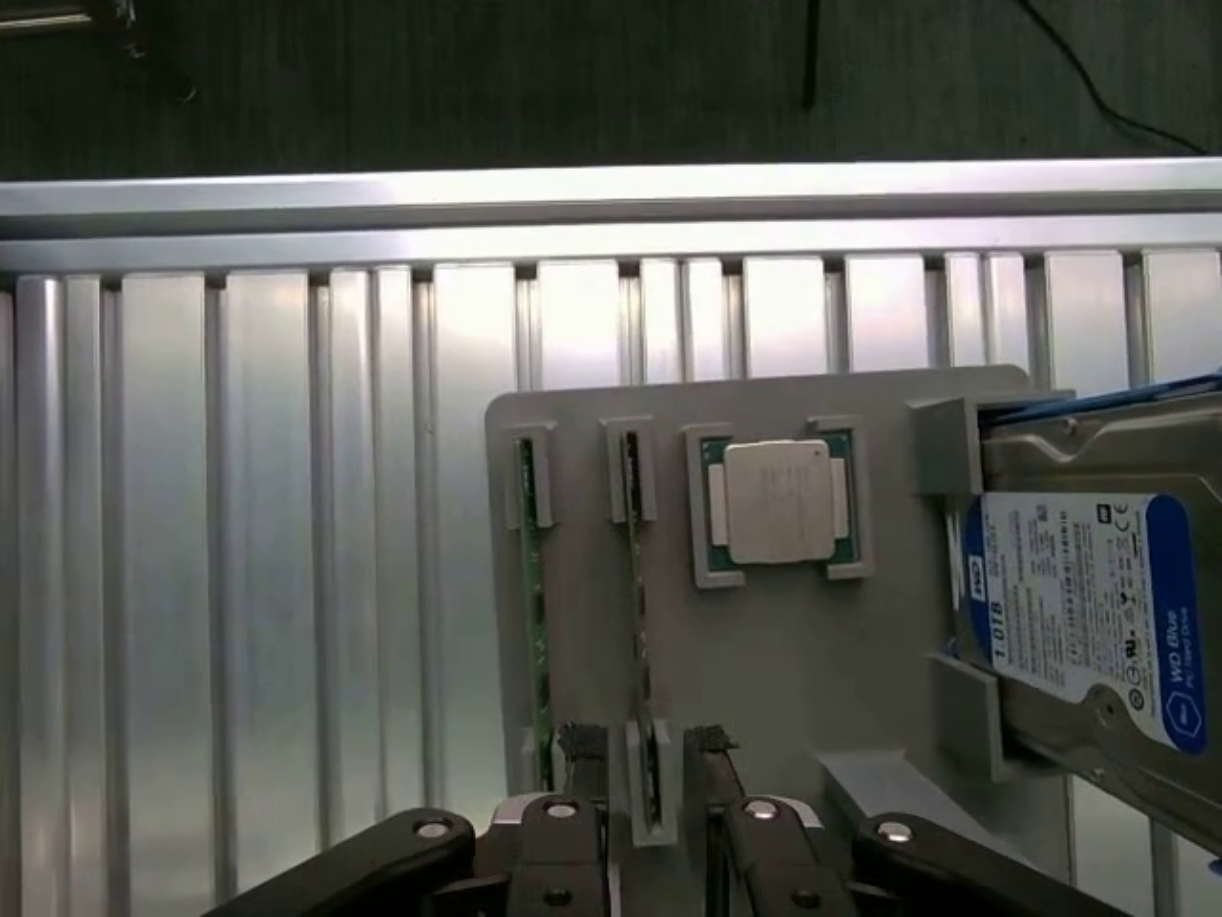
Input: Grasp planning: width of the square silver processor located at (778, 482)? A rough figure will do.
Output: It measures about 38 millimeters.
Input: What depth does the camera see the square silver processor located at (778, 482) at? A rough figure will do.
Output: It's about 267 millimeters away.
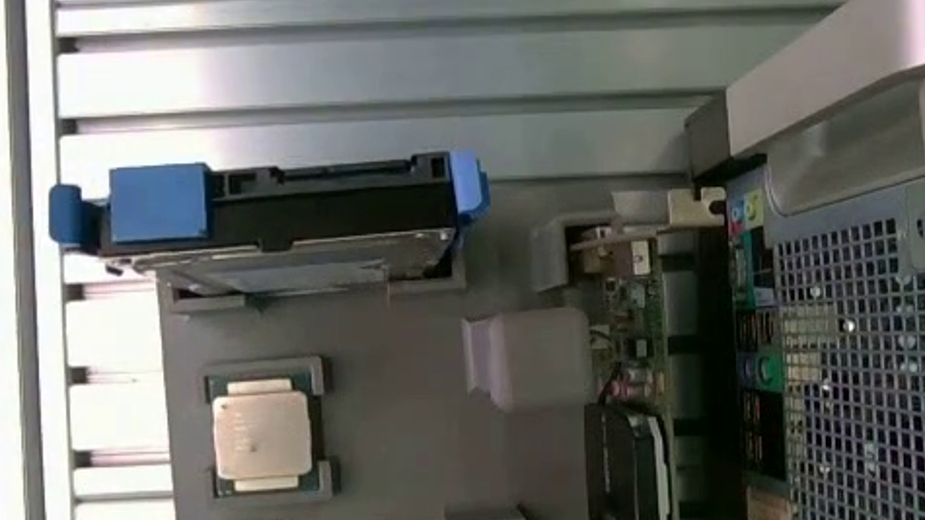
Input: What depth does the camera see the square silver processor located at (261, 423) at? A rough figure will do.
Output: It's about 343 millimeters away.
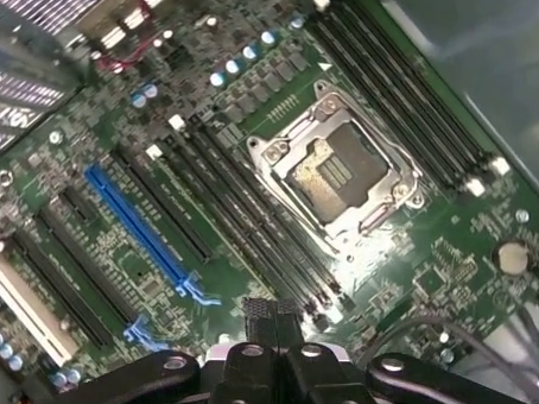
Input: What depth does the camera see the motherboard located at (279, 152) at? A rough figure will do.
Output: It's about 294 millimeters away.
